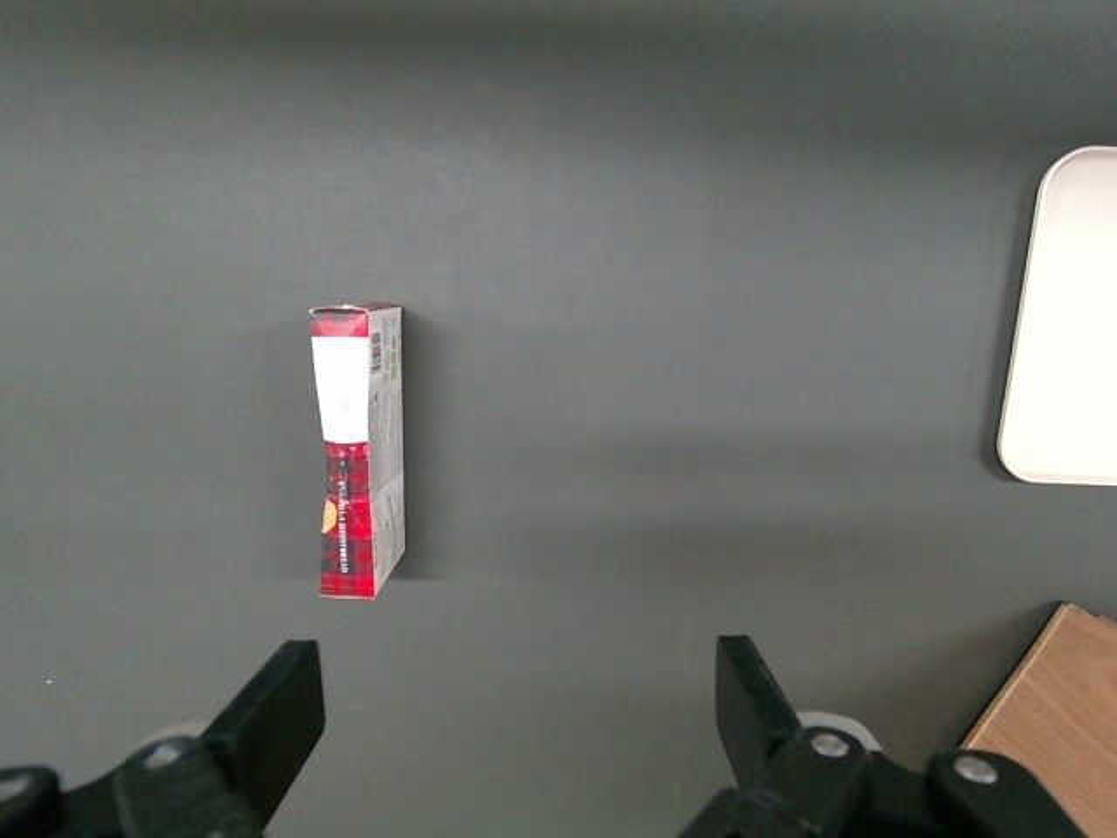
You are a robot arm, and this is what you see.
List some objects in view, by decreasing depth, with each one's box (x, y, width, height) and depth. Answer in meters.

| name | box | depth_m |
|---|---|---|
| white tray | [998, 147, 119, 338] | 0.548 |
| brown wooden block | [962, 604, 155, 234] | 0.544 |
| red and white box | [309, 304, 96, 295] | 0.434 |

